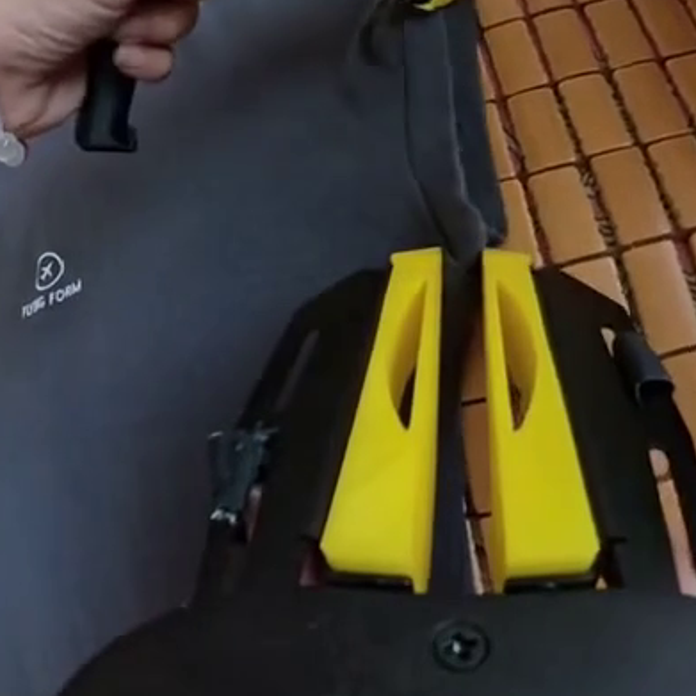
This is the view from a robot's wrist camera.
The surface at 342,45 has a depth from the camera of 20 cm.
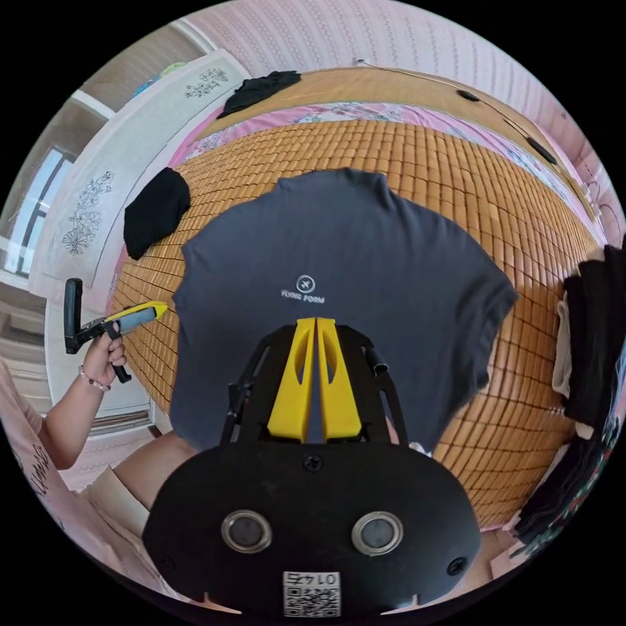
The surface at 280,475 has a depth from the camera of 4 cm.
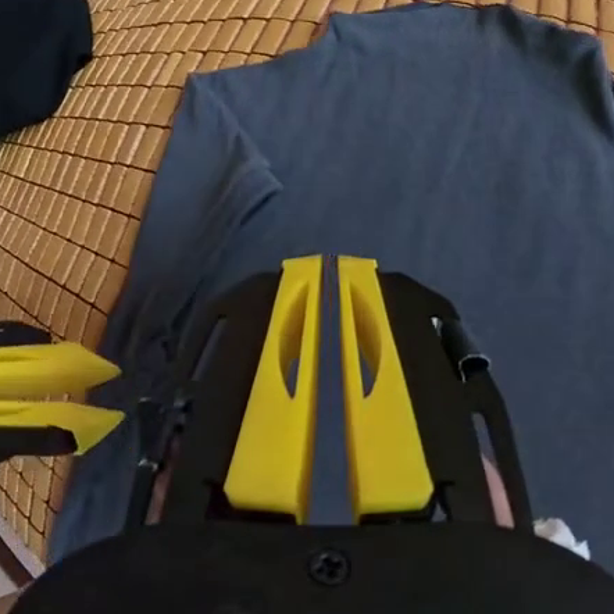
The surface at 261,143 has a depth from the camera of 25 cm.
